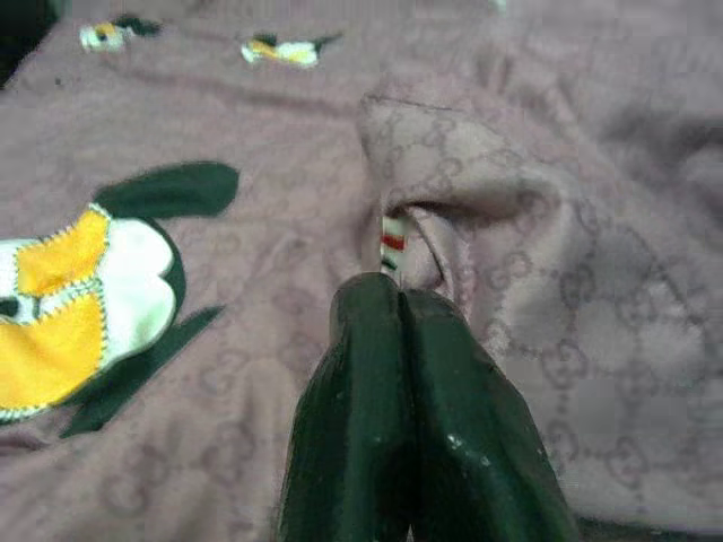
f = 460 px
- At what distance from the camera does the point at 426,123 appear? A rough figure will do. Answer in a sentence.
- The picture puts the point at 426,123 at a depth of 12 cm.
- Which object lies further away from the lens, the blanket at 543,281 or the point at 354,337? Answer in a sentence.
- Between the blanket at 543,281 and the point at 354,337, the greater distance from the camera belongs to the blanket at 543,281.
